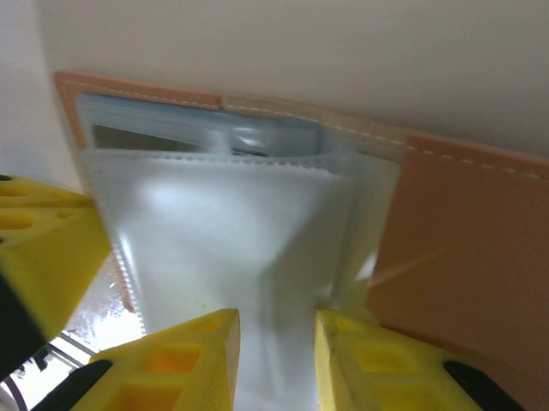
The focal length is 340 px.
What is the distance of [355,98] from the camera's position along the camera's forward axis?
67 millimetres

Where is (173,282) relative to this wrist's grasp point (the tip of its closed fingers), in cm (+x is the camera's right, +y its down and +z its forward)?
(-3.2, -1.0, 1.0)

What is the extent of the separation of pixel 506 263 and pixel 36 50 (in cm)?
13.9

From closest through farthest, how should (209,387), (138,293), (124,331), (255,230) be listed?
(209,387), (255,230), (138,293), (124,331)

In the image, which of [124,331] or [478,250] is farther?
[124,331]

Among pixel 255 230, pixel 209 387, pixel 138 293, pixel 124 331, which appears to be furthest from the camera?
pixel 124 331

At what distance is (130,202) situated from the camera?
0.094 metres

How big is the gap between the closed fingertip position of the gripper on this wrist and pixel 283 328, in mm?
4

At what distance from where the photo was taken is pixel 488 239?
63mm

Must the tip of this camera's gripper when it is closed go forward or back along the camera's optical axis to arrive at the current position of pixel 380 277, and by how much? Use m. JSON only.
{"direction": "back", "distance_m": 0.020}

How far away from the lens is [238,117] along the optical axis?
0.077 metres

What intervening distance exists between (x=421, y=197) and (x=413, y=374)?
0.032 m

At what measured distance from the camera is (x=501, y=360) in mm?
73

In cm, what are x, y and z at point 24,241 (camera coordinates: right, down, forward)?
(-6.3, 0.9, 8.5)

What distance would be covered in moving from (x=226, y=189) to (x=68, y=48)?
6.7 cm

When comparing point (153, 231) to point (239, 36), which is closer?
point (239, 36)

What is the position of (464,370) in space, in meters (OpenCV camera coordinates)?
(0.035, 0.030, 0.060)

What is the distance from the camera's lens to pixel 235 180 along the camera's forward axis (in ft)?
0.254

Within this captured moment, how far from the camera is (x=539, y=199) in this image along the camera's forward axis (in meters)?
0.057

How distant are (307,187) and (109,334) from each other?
6.76 inches

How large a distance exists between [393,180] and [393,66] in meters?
0.021

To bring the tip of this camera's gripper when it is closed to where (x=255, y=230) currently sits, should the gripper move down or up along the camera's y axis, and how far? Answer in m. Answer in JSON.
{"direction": "up", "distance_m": 0.027}

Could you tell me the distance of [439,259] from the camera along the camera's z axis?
0.222 ft

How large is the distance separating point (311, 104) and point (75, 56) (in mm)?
74

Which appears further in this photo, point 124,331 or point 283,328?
point 124,331

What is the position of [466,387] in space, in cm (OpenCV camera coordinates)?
(3.2, 3.0, 5.6)

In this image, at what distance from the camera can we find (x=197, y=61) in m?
0.080
